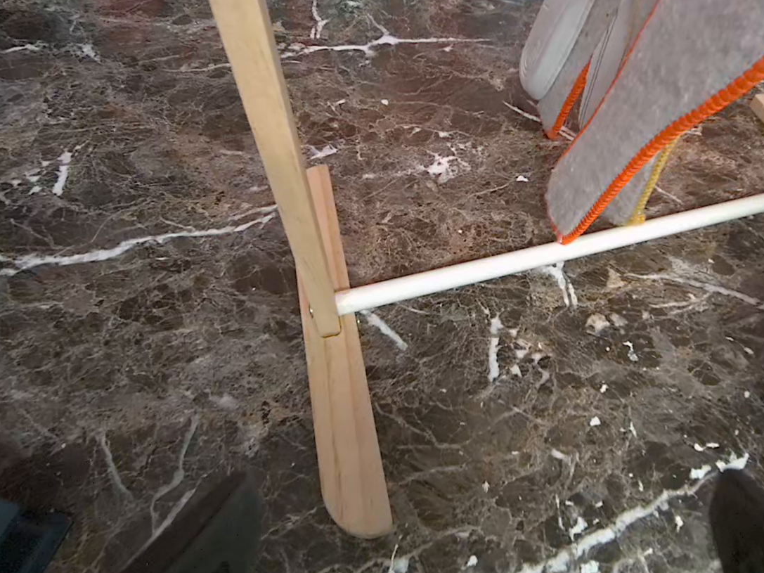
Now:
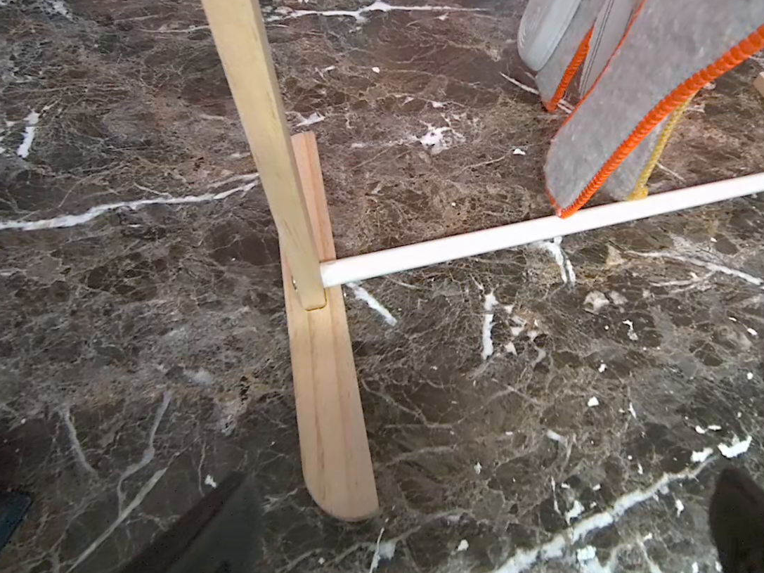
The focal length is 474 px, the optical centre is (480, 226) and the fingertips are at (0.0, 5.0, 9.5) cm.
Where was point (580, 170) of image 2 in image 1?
[578, 200]
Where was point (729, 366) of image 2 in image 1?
[727, 385]
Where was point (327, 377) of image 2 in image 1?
[342, 400]
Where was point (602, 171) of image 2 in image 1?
[599, 202]
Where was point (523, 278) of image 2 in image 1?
[527, 302]
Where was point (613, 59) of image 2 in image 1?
[608, 97]
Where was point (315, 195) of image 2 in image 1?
[329, 225]
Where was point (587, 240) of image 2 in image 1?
[589, 264]
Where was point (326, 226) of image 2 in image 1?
[340, 256]
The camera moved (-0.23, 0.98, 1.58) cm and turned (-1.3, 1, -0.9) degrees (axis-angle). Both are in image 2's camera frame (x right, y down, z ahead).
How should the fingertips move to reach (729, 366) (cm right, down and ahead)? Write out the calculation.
Match in image 1: (727, 385)
Lens distortion: small
Corrected for the turn = (727, 385) rotated by (1.3, -1, 0.9) degrees = (712, 376)
Shift in x = 712 - 729 = -17 px
Pixels from centre = 712 - 480 = 232 px
Depth = (focal length · move right - pixels from centre · move ahead) / shift = (474 · (-0.23) - 232 · 1.58) / (-17) = (-109.02 - 366.56) / (-17) = -475.58 / (-17) = 28.0 cm
Right of the camera ≈ 14.8 cm
Down from the camera ≈ 7.8 cm
Offset = (right, down, depth) - fingertips = (14.8, 7.8, 28.0) - (0.0, 5.0, 9.5) = (14.8, 2.8, 18.5) cm
Between the fingers? no
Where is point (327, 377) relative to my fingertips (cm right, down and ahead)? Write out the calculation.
Match in image 1: (342, 400)
Lens distortion: small, but non-square pixels can throw off triangulation
Estimated depth ≈ 23.6 cm
Right of the camera ≈ -7.6 cm
Down from the camera ≈ 7.0 cm
Offset = (right, down, depth) - fingertips = (-7.6, 7.0, 23.6) - (0.0, 5.0, 9.5) = (-7.6, 2.0, 14.1) cm
Between the fingers? no
